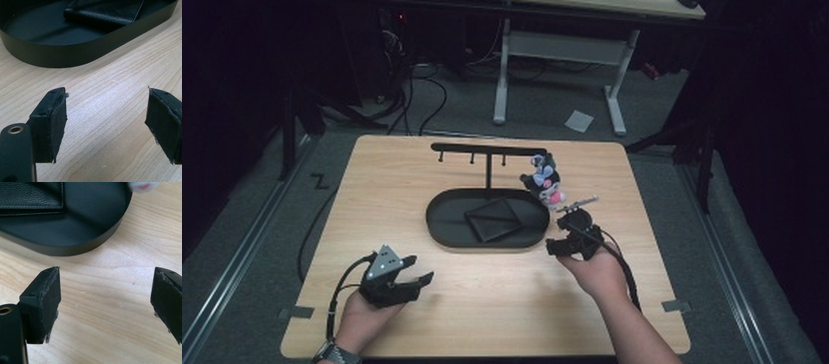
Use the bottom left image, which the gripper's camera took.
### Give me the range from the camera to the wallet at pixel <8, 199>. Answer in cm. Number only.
17.2

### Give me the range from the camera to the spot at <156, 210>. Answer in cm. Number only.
20.0

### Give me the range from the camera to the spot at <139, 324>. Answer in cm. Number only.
17.0

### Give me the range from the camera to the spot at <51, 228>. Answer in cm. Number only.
18.6

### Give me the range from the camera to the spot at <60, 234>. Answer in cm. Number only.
18.5

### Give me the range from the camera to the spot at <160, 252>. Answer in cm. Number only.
18.8

